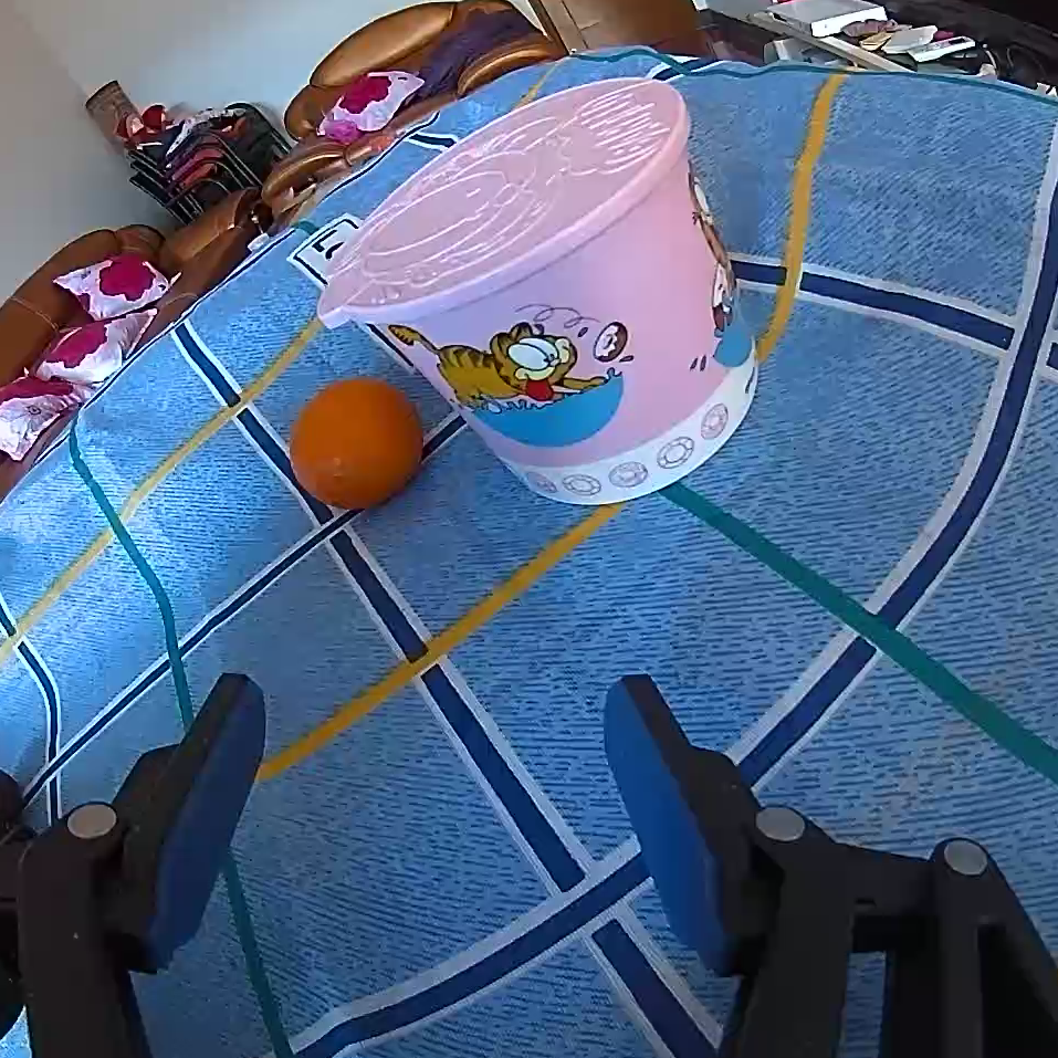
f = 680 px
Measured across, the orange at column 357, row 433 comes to 5 centimeters.
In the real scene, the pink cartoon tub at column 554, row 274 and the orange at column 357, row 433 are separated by 11 centimeters, point to point.
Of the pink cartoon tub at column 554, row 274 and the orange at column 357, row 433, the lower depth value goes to the pink cartoon tub.
